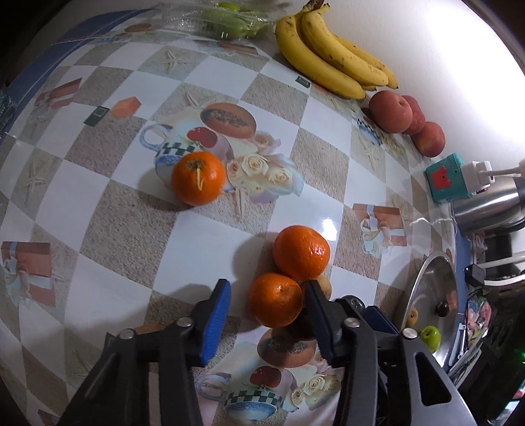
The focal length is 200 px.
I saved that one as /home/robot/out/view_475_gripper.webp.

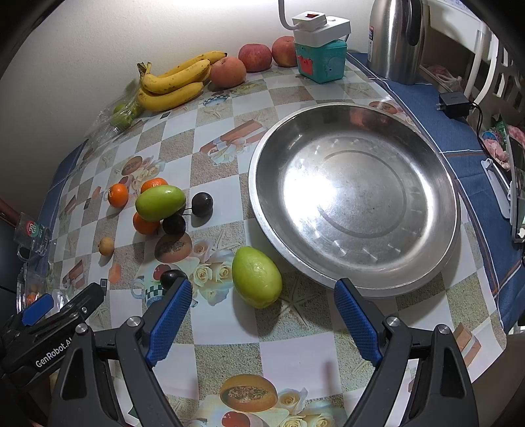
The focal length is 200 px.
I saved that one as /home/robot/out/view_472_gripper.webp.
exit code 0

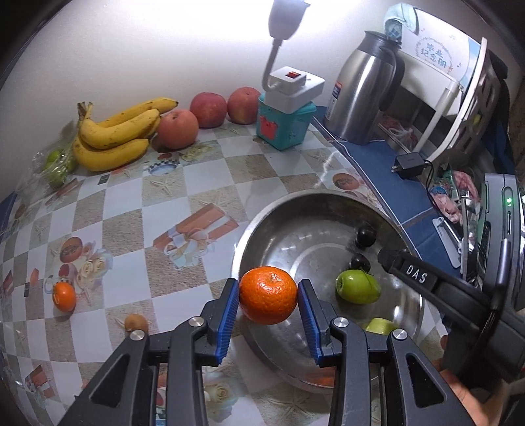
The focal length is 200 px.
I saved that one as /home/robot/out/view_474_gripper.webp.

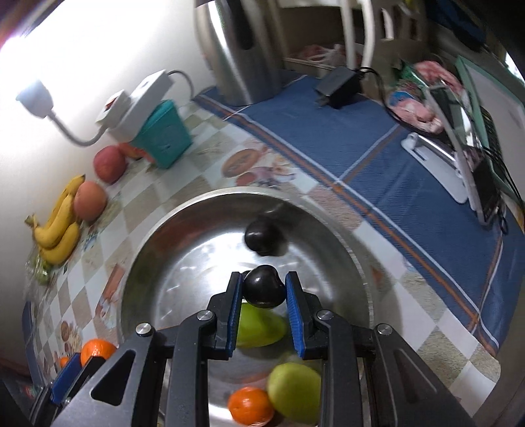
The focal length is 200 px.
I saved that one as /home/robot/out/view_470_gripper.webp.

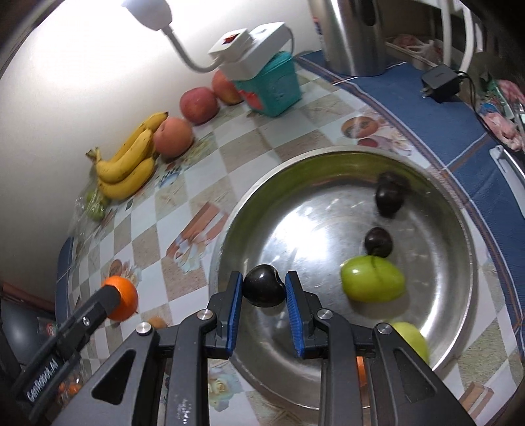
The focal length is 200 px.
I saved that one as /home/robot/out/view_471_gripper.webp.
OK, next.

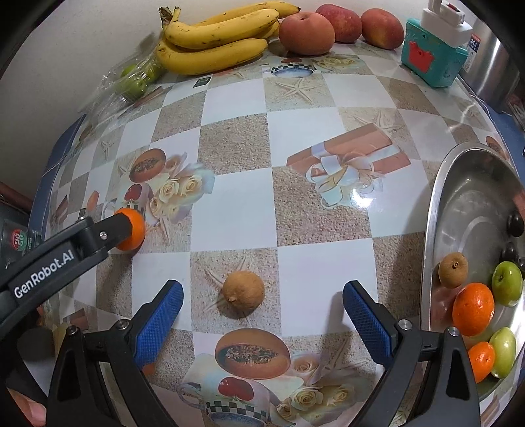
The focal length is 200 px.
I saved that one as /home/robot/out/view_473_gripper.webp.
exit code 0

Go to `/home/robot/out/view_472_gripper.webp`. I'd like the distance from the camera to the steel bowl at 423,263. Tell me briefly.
141 millimeters or so.
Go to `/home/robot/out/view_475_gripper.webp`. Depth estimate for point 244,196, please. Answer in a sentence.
It's about 153 millimeters away.
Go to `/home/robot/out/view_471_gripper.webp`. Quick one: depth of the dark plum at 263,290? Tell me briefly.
Maybe 114 millimeters.
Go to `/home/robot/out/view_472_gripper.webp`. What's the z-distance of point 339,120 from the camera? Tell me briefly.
Around 223 millimeters.
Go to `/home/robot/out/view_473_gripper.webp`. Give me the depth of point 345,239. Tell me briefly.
Depth: 127 millimeters.
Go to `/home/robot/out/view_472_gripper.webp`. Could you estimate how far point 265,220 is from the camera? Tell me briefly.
Depth: 169 millimeters.
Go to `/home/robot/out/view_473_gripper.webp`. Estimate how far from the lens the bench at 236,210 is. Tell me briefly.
147 millimeters.
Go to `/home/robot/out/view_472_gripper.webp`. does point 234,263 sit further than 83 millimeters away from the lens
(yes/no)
yes
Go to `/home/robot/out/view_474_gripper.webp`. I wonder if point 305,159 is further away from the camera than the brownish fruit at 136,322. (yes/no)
yes
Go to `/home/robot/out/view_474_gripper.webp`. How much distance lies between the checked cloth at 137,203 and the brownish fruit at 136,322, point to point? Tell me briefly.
Roughly 161 millimeters in a straight line.
